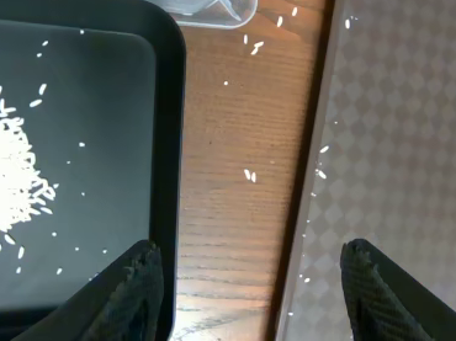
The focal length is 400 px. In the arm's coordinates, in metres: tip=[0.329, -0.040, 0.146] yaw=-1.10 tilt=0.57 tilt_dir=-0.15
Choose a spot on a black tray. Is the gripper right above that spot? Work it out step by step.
Black tray: at (110, 69)
Spot straight below the gripper: (156, 175)
Offset right in the image ≈ -0.026 m
Offset up in the image ≈ 0.061 m
Image right, in the arm's axes = (cos(yaw), sin(yaw)) = (cos(-1.10), sin(-1.10)) = (0.454, -0.891)
Image up, in the arm's axes = (-sin(yaw), cos(yaw)) = (0.891, 0.454)
Move = offset right * image right + offset up * image up = -0.026 * (0.454, -0.891) + 0.061 * (0.891, 0.454) = (0.043, 0.051) m
New position = tip + move = (0.329, -0.040) + (0.043, 0.051) = (0.372, 0.011) m
Distance to move = sqrt(0.043^2 + 0.051^2) = 0.067 m
Lined up (within 0.02 m)? 0.067 >= 0.02, so no
